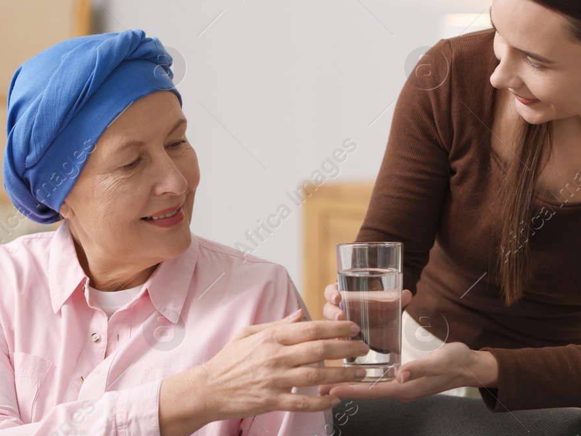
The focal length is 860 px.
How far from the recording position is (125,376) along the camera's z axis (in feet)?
4.42

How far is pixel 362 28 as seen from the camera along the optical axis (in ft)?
12.1

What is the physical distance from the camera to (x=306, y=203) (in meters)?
3.22

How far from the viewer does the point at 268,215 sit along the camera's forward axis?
155 inches

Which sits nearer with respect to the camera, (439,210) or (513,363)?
(513,363)

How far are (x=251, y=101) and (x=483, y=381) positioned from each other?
2.77 meters

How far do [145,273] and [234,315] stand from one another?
0.60ft

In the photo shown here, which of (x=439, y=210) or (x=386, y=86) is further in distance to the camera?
(x=386, y=86)

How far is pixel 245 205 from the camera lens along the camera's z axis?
13.1ft

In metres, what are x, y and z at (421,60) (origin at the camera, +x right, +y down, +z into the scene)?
(0.24, -0.29, 1.59)

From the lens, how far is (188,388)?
1122 mm

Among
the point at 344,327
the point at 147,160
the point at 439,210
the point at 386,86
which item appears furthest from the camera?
the point at 386,86

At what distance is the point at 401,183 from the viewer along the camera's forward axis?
62.1 inches

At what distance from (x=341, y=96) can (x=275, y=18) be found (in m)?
0.46

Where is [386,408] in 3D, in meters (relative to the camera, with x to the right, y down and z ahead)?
(0.17, 0.34, 1.53)

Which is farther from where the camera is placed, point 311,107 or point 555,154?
point 311,107

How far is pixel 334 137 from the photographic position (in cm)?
378

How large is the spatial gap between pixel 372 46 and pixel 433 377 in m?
2.63

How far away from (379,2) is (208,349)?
8.58 feet

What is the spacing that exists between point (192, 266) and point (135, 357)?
17 cm

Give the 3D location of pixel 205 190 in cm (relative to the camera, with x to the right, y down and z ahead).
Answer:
(-40, -13, 405)

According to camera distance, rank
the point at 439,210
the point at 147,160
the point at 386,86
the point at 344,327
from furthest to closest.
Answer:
the point at 386,86 → the point at 439,210 → the point at 147,160 → the point at 344,327

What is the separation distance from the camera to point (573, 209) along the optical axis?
148 cm
